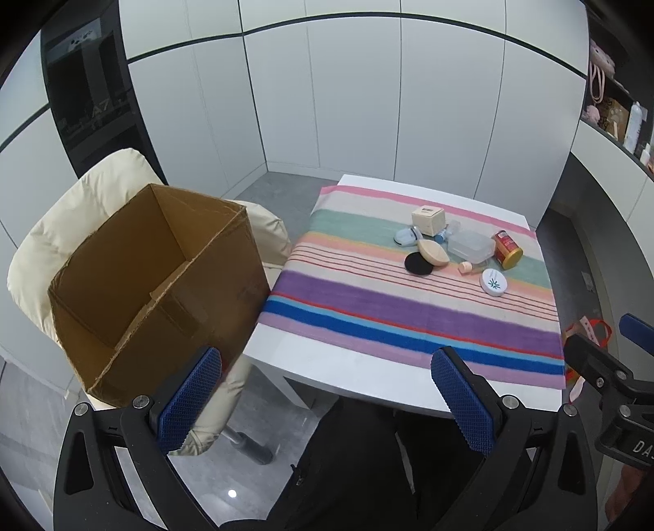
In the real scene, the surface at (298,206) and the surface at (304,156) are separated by 0.384 m, point to point.
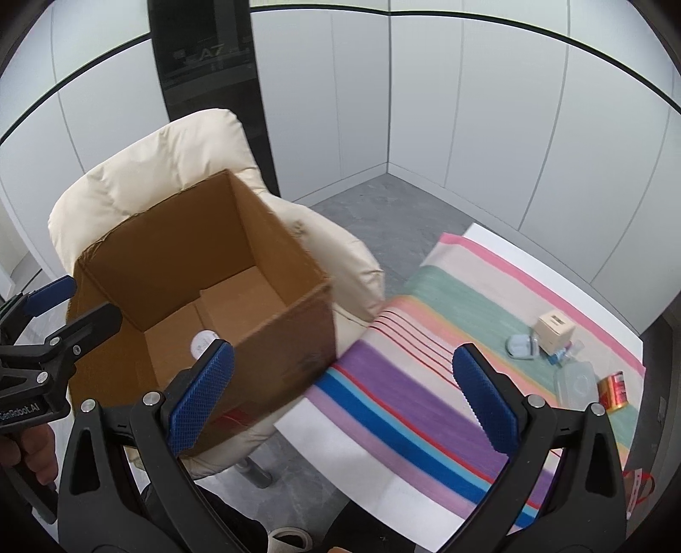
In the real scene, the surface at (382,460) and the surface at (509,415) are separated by 0.260 m, point to point.
